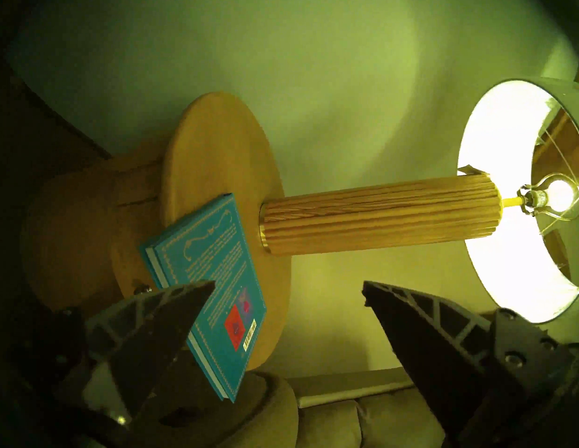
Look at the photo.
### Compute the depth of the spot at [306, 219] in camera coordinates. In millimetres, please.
Around 407 millimetres.

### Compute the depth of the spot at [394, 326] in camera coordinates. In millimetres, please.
Around 84 millimetres.

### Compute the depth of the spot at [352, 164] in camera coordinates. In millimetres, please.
Around 830 millimetres.

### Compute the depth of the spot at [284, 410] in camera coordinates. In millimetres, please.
Around 457 millimetres.

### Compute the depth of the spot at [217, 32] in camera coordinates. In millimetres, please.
Around 401 millimetres.

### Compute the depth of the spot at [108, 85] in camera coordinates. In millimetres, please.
Around 480 millimetres.

